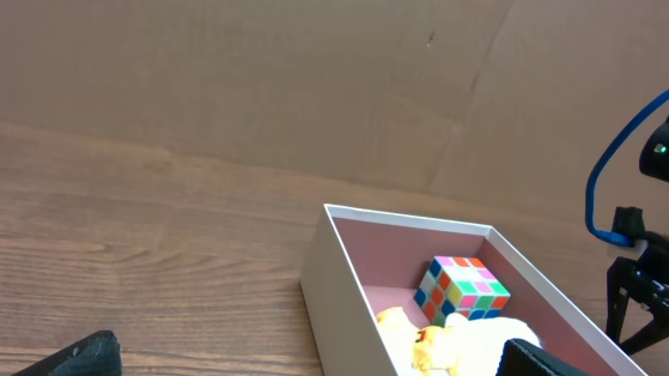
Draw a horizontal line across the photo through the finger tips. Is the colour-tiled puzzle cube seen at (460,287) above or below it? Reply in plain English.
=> The colour-tiled puzzle cube seen at (460,287) appears above the finger tips in the photo.
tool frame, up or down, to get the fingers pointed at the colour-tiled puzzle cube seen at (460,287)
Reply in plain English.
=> To aim directly at the colour-tiled puzzle cube seen at (460,287), the end effector must shift, in its own frame, down.
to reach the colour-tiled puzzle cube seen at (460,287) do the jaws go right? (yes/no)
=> Yes
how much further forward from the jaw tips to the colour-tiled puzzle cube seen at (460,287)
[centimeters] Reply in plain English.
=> The gripper's remaining advance to be level with the colour-tiled puzzle cube seen at (460,287) is 21.1 centimeters.
